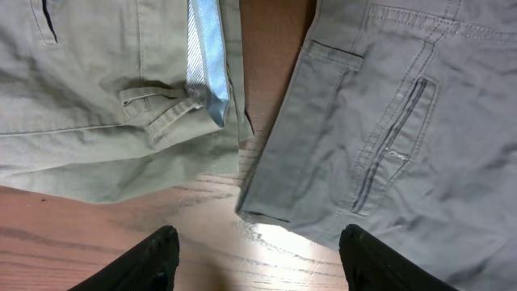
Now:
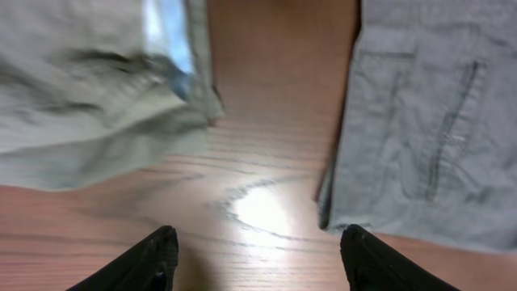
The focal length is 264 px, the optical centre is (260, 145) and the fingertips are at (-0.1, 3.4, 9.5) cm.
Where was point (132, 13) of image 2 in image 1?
[177, 46]
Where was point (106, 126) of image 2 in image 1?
[148, 147]
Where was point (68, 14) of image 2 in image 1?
[122, 47]
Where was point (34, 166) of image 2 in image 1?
[81, 180]
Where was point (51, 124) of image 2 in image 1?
[101, 143]
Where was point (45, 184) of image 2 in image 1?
[88, 197]
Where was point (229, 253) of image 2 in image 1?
[253, 272]
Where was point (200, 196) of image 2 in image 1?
[228, 215]
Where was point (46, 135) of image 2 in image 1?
[96, 153]
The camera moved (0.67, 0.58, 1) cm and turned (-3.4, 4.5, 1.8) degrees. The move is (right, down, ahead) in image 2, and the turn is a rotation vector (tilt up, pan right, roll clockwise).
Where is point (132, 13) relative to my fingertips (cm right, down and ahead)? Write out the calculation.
In image 1: (177, 46)
Lens distortion: small, but the point shifts too little to triangulate reliably
Depth by eye ≈ 17.7 cm
Right of the camera ≈ -8.7 cm
Down from the camera ≈ -9.0 cm
From the fingertips = (right, down, depth) - fingertips = (-8.7, -9.0, 17.7) - (-0.1, 3.4, 9.5) = (-8.6, -12.4, 8.2) cm
Between the fingers? no
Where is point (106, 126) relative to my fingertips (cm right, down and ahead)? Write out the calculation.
In image 1: (148, 147)
Lens distortion: small, but the point shifts too little to triangulate reliably
Depth by eye ≈ 18.0 cm
Right of the camera = (x - centre x) · depth / focal length = (106 - 260) · 18.0 / 264 = -10.5 cm
Down from the camera = (y - centre y) · depth / focal length = (126 - 145) · 18.0 / 264 = -1.3 cm
From the fingertips = (right, down, depth) - fingertips = (-10.5, -1.3, 18.0) - (-0.1, 3.4, 9.5) = (-10.4, -4.7, 8.5) cm
Between the fingers? no
